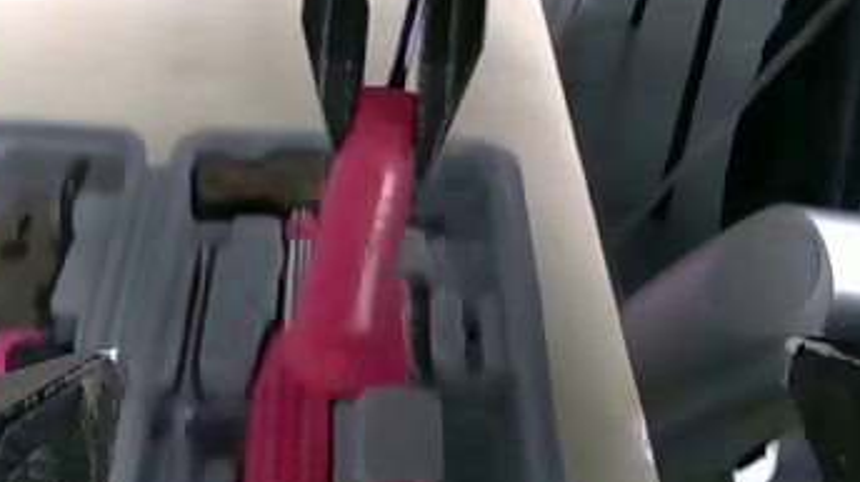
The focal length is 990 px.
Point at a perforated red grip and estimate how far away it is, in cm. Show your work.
Position in the image: (368, 203)
Endpoints: (317, 231), (398, 250)
Apparent size = √((398 - 317)² + (250 - 231)²) = 83 px
Actual size ≈ 2.0 cm
Distance from the camera = focal length · actual size / apparent size = 990 · 2.0 / 83 = 23.9 cm
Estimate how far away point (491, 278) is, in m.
0.305
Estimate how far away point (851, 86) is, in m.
0.984
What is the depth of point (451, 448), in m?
0.261
